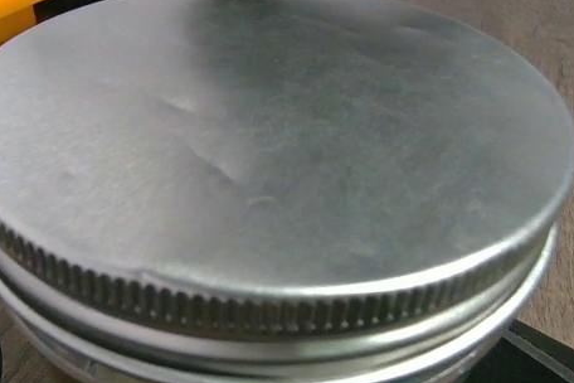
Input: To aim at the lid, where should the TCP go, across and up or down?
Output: Left 0.002 meters and up 0.047 meters.
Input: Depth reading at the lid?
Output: About 0.055 meters.
